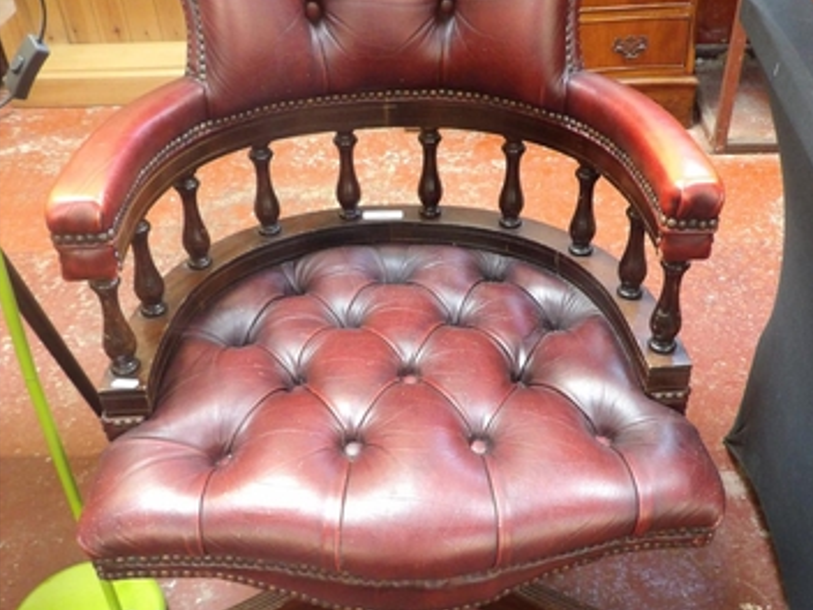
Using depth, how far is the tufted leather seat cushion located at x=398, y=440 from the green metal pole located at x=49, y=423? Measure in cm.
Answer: 39.4
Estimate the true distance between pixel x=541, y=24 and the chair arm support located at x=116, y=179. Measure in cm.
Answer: 41.9
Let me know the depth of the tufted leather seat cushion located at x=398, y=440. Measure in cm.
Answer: 107.9
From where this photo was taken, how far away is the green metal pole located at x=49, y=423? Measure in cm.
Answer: 126.4
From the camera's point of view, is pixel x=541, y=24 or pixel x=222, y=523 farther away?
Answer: pixel x=541, y=24
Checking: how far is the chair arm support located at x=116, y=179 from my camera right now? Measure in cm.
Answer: 105.8
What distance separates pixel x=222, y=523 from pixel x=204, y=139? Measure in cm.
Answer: 38.3
